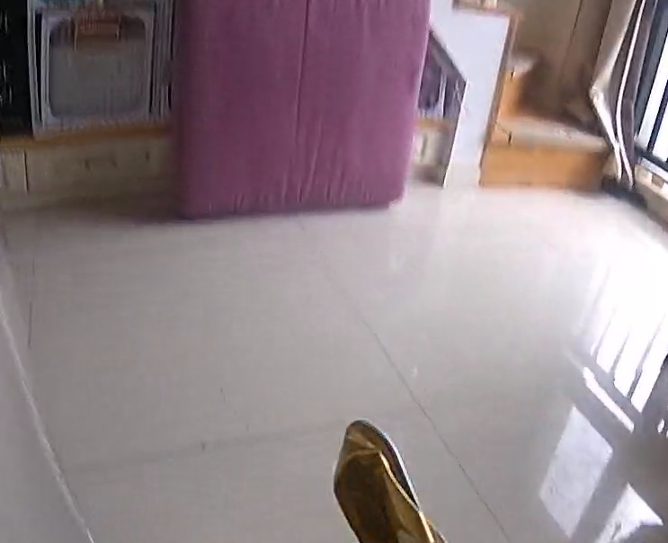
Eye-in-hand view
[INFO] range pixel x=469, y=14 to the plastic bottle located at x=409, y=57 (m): Plastic bottle not found.
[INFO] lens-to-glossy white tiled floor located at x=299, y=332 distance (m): 1.6
